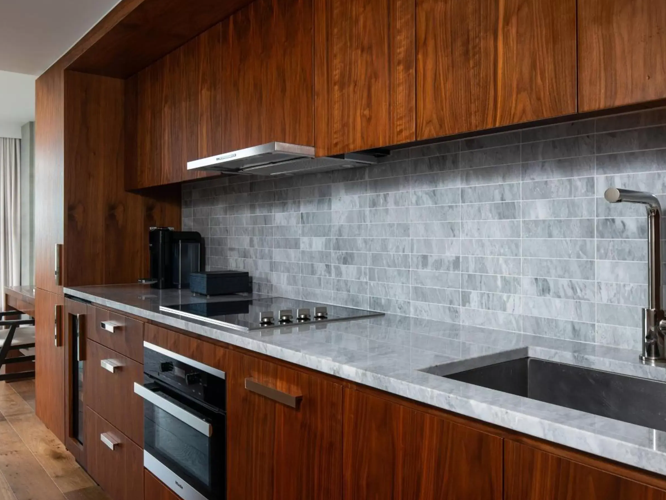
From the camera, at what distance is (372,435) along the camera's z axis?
1.23 meters

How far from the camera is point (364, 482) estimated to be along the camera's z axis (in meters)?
1.25

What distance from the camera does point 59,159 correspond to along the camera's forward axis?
3.11 metres

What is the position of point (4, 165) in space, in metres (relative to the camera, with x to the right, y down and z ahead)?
(-4.27, -1.10, 7.22)

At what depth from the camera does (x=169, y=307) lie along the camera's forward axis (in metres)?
2.18

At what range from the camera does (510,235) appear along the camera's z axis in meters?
1.74

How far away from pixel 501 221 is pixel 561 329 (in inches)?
14.2

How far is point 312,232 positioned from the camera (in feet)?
8.13

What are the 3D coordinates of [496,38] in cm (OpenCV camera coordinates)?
(38, -49, 136)

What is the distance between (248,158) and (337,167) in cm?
35

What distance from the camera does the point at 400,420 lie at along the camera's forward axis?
3.82 ft

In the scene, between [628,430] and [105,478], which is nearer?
[628,430]

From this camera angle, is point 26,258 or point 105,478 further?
point 26,258

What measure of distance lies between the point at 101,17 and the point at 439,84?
6.21 ft

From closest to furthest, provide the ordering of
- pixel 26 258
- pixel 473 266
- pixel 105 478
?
pixel 473 266 < pixel 105 478 < pixel 26 258

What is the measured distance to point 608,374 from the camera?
1.39 m

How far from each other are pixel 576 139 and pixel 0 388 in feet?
14.9

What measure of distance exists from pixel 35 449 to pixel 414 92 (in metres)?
2.95

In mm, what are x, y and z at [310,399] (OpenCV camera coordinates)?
(-56, 364, 1395)

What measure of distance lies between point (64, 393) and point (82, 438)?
1.12ft

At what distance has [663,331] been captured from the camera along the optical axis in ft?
4.34

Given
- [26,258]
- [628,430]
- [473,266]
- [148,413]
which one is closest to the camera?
[628,430]

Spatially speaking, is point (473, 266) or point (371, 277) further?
point (371, 277)
